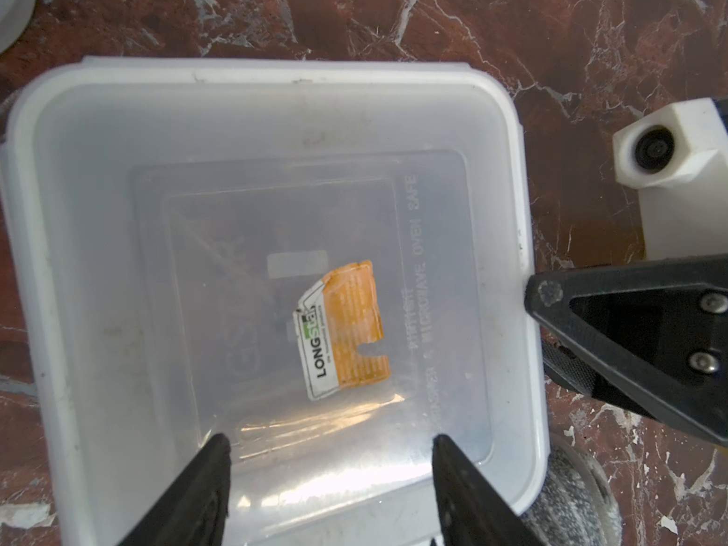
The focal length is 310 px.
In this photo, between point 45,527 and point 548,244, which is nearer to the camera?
point 45,527

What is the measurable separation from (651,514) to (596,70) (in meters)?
0.36

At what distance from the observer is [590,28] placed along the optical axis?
10.55 inches

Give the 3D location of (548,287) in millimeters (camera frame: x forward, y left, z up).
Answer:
(135, -73, -6)

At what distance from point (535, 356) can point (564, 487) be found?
3.63 inches

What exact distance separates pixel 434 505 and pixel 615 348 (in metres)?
0.11

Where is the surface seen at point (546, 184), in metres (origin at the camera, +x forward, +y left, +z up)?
(0.254, -0.136, 0.062)

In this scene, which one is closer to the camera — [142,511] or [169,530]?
[169,530]

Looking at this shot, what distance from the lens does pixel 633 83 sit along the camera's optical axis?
287 millimetres

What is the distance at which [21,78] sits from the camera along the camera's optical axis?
0.441 ft

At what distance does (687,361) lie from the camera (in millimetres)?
135

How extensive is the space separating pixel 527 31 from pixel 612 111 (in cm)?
9.8

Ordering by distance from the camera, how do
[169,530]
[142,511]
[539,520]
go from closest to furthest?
[169,530] → [142,511] → [539,520]

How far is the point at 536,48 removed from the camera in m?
0.25

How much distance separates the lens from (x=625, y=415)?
28.9cm

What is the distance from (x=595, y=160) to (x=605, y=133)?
24mm

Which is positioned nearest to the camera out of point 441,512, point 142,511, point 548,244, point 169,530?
point 169,530

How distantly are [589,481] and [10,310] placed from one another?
319 mm

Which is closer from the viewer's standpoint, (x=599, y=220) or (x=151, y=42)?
(x=151, y=42)

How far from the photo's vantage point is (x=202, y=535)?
0.07m

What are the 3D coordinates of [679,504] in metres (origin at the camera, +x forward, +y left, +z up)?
(0.317, -0.286, -0.199)

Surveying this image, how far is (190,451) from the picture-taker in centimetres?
14.3

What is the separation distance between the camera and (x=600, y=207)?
0.28m
